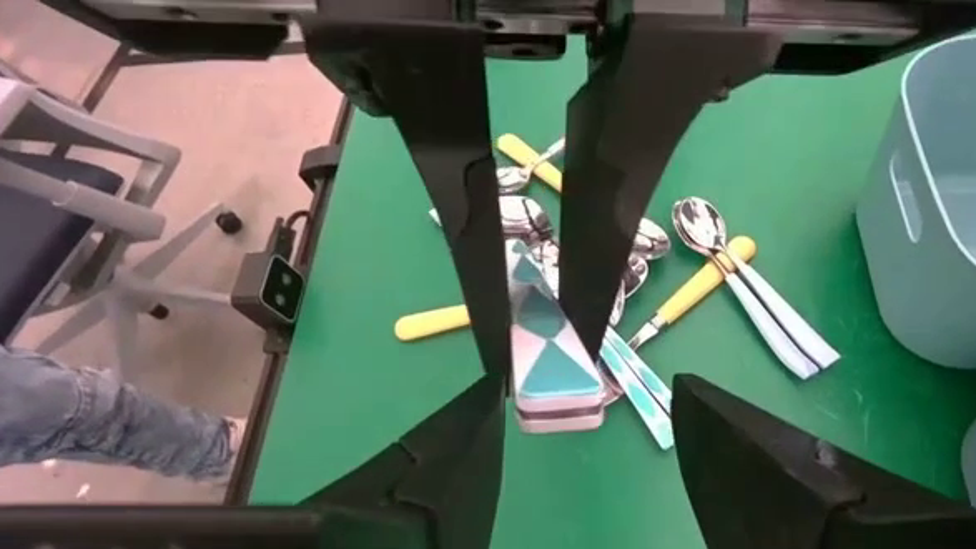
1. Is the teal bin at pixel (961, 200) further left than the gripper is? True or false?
false
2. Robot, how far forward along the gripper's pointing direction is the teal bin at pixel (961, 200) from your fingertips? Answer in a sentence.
Ignoring sideways offset, the teal bin at pixel (961, 200) is ahead of the fingertips along the gripper's axis by 30.4 cm.
